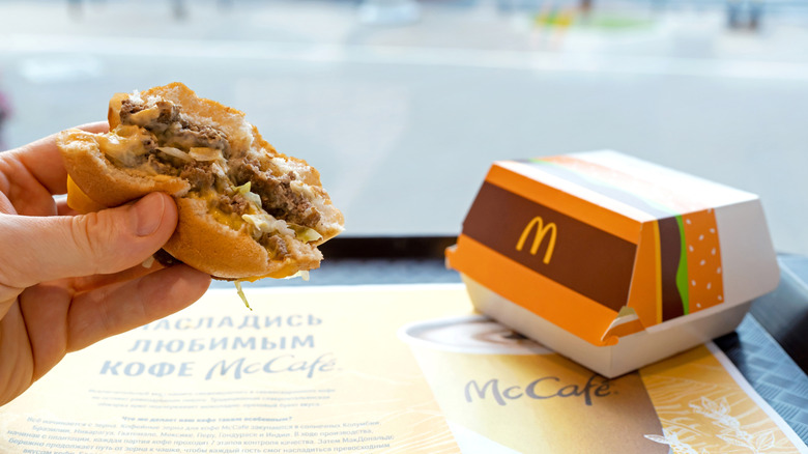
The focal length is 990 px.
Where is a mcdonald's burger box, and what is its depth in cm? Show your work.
Position in the image: (611, 257)
Endpoints: (450, 248), (776, 273)
Size in pixels = √((776 − 450)² + (273 − 248)²) = 327 px
Real size ≈ 15.0 cm
Distance from the camera = focal length × real size / size in pixels = 990 × 15.0 / 327 = 45.4 cm
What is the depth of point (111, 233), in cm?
36.6
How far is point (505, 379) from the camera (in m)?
0.45
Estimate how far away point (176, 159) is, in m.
0.39
